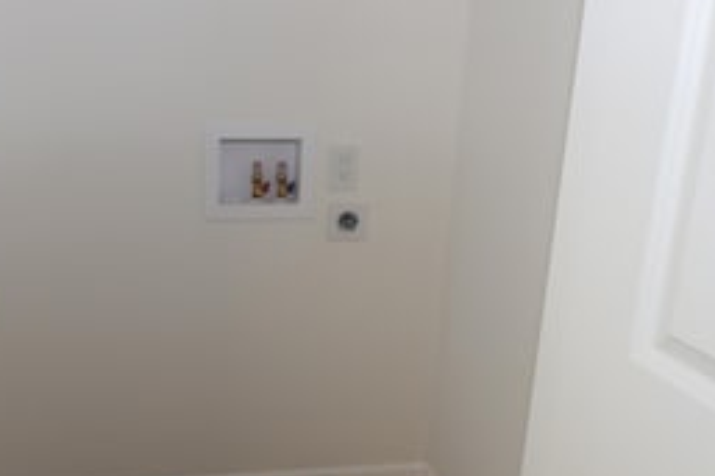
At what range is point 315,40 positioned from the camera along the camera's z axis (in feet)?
6.69

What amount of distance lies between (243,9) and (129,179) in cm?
56

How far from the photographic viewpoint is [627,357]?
927mm

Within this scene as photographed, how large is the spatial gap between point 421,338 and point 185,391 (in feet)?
2.49

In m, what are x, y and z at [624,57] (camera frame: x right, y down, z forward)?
(0.30, -0.21, 0.90)

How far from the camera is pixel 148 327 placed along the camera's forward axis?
2.15m

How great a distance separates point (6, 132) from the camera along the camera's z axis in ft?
6.15

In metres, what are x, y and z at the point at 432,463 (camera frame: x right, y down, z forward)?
(0.22, 0.73, 2.49)

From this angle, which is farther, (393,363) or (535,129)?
(393,363)

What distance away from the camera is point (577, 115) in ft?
3.28

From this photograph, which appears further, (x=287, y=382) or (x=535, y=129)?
(x=287, y=382)

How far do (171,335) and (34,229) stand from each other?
0.50 metres

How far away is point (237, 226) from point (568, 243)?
50.5 inches

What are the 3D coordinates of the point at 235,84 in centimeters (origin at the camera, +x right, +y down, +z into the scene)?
(-35, -43, 202)

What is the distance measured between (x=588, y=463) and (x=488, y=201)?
1147 millimetres

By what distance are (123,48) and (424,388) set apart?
1406mm

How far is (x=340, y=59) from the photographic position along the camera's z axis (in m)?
2.08

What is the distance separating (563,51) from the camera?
174cm

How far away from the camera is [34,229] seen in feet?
6.46

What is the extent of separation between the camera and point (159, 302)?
2140 mm
